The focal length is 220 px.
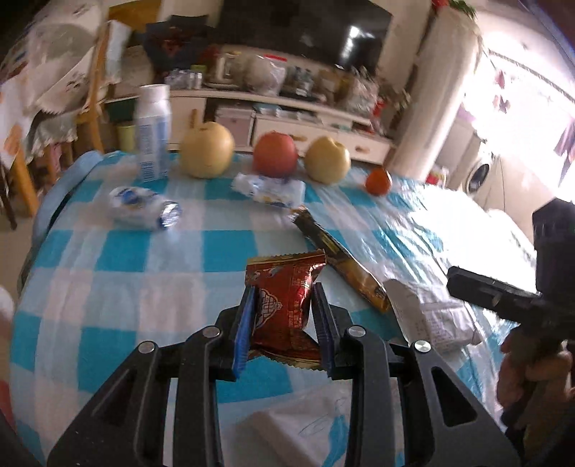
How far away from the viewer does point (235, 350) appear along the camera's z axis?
0.231 feet

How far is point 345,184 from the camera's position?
0.385m

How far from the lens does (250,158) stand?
37.5cm

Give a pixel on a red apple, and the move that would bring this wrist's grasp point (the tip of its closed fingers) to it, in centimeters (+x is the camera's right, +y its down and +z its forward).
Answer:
(275,155), offset (-1.2, -15.2, 18.0)

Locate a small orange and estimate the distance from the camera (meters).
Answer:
[378,181], 0.372 meters

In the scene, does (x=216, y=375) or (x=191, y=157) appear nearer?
(x=216, y=375)

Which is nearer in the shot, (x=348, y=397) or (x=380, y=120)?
(x=348, y=397)

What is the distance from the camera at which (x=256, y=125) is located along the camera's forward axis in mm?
1180

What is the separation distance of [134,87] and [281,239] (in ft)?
4.553

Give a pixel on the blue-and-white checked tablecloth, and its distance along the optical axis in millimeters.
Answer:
(144,252), 183 millimeters

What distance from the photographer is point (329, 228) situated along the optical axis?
10.89 inches

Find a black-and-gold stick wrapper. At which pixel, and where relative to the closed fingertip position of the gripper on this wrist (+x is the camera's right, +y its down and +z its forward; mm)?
(341, 259), offset (61, -9, 93)

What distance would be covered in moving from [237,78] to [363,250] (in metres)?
1.259

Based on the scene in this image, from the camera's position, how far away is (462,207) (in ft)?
1.783

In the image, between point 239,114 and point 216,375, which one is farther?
point 239,114

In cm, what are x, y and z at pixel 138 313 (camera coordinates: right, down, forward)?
(-11.5, 6.3, 14.0)

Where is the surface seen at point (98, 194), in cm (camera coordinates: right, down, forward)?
(-25.8, -5.6, 22.1)

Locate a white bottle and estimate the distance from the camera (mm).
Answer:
(153, 133), 222 mm

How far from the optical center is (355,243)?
268mm

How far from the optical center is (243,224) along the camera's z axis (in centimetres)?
24.5

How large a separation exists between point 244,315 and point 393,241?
26.8cm

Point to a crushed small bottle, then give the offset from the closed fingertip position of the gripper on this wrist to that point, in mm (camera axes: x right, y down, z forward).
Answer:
(144, 208), offset (-147, -62, 68)

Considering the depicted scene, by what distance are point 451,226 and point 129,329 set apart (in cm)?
57.6
